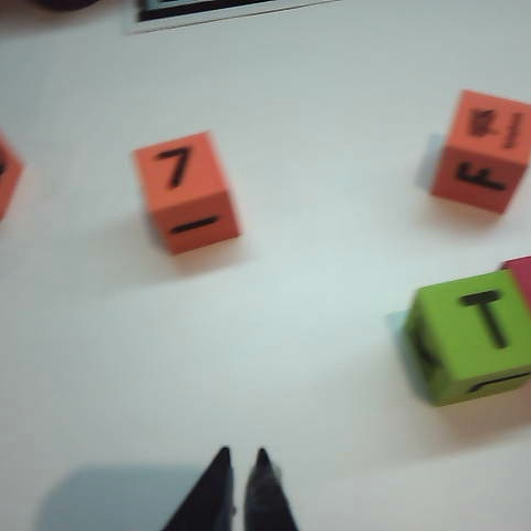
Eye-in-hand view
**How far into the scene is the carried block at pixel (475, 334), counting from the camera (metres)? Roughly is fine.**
Somewhere near 0.24 m.

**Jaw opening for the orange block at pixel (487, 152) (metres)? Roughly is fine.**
My estimate is 0.05 m.

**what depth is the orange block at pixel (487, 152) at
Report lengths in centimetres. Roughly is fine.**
It's about 30 cm away.

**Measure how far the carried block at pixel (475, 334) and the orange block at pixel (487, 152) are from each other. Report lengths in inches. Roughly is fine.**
That's roughly 5 in.

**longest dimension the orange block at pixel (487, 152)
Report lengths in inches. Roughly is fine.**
I'd say 3 in.

